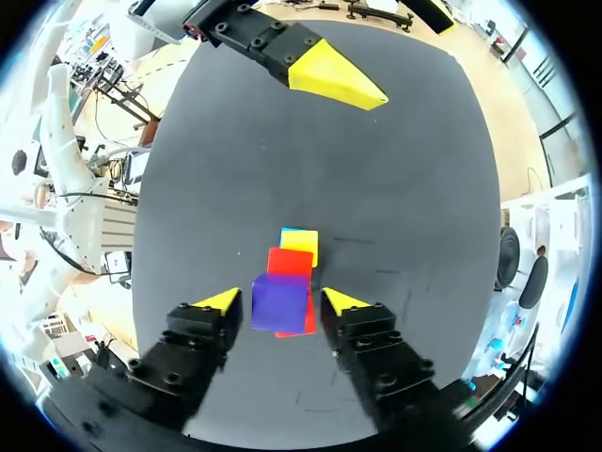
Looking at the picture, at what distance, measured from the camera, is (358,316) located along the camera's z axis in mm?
72

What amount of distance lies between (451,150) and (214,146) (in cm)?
38.5

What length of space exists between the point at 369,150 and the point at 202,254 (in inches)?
10.91

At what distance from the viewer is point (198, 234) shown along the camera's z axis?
0.268 metres

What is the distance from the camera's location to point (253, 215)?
26.0 cm

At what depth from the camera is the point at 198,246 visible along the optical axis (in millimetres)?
266

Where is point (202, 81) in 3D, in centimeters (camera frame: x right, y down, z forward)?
(-17.1, -27.7, 30.0)

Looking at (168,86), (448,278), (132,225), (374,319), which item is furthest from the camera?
(168,86)

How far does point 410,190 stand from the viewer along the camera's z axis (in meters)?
0.236

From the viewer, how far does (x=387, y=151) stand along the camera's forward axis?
24.5 cm

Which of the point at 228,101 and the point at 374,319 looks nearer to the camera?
the point at 374,319

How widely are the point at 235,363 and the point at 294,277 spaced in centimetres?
24.8

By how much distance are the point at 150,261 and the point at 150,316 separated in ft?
0.360

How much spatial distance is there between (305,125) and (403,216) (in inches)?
7.30

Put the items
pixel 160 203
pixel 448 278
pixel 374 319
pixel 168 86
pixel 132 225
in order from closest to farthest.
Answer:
pixel 374 319, pixel 448 278, pixel 160 203, pixel 132 225, pixel 168 86

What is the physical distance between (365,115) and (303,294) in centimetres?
27.4

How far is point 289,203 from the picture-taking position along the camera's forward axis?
25.5 centimetres

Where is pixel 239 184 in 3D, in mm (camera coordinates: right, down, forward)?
(-67, -49, 266)

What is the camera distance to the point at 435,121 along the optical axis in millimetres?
237

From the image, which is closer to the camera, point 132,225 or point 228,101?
point 228,101

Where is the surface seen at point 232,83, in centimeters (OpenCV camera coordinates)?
(-10.0, -24.7, 28.8)

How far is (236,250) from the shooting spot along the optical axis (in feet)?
0.847

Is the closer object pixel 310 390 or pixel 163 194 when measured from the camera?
pixel 310 390
